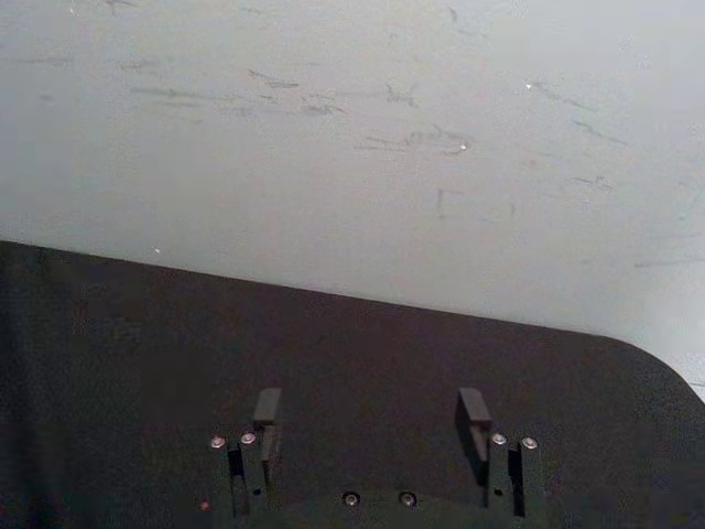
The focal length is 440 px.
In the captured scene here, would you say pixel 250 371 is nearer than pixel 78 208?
Yes

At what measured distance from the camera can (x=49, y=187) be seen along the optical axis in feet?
1.288

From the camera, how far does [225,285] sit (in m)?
0.396

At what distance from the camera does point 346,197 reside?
0.374 metres

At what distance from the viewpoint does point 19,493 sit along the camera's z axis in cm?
22.2

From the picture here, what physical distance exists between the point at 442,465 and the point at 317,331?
0.141 m

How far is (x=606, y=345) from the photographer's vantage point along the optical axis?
399mm

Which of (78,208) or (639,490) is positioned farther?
(78,208)

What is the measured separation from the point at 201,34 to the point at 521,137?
0.256 meters

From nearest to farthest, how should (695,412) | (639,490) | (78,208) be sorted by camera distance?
1. (639,490)
2. (695,412)
3. (78,208)

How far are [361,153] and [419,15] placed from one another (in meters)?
0.106

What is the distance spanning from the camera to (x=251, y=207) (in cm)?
38.5

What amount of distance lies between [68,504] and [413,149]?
0.319m

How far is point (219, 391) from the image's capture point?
0.296m

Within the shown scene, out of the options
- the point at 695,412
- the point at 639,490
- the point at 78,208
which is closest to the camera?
the point at 639,490

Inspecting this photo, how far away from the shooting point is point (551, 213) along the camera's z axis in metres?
0.367

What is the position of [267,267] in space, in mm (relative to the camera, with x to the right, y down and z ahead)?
(-79, 2, 413)

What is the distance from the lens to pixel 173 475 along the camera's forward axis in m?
0.242

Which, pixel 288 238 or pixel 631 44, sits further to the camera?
pixel 288 238

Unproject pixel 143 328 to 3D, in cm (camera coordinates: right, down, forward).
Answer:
(-16.1, 5.0, 33.7)

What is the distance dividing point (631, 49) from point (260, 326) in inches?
13.55

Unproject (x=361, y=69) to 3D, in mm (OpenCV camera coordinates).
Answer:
(9, -146, 324)

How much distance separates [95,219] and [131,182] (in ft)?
0.193
